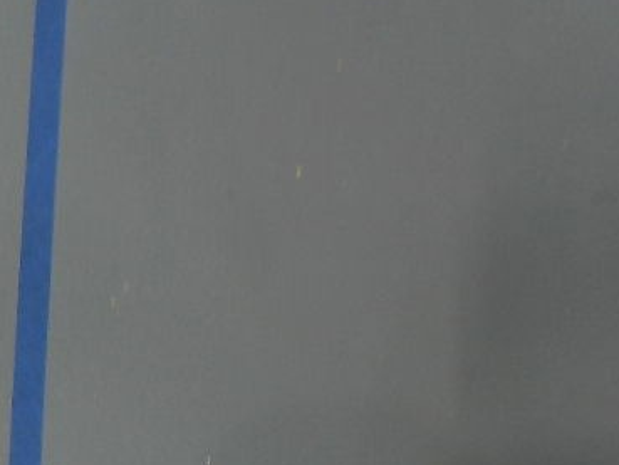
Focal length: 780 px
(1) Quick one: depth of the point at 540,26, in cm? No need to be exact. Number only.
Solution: 26
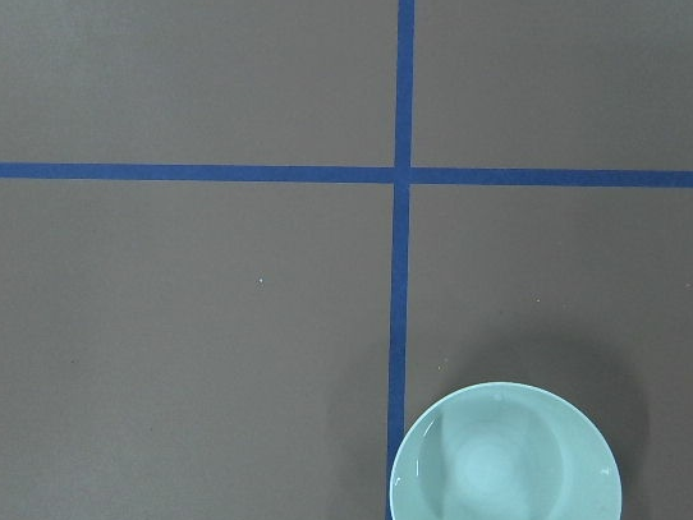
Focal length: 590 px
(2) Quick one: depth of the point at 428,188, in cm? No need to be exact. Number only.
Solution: 37
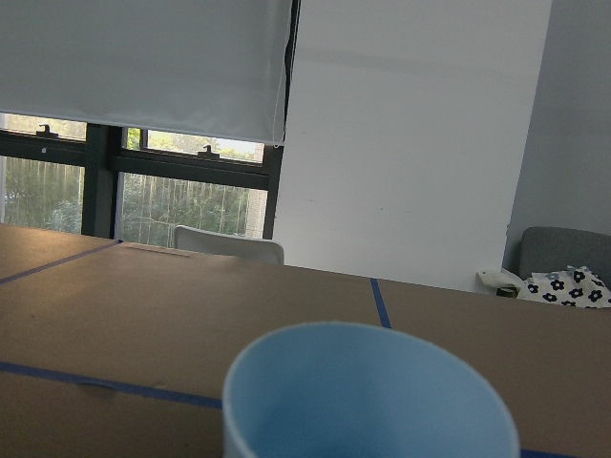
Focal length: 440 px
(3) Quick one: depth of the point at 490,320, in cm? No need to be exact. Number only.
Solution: 54
